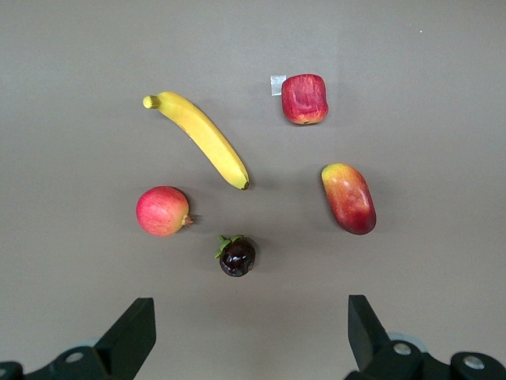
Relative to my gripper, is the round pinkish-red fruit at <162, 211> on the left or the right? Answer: left
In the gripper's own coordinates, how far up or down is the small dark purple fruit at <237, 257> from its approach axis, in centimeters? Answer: down 9.1 cm
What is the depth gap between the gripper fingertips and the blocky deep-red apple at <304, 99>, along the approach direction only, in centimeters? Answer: 31.1 cm
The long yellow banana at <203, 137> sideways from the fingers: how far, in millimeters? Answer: left 98 mm
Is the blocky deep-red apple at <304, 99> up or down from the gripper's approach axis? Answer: up
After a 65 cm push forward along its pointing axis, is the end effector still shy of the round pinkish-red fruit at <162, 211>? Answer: no
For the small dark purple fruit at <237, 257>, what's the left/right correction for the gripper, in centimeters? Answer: left 4.9 cm
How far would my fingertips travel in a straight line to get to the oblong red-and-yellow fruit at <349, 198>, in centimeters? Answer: 34.7 cm
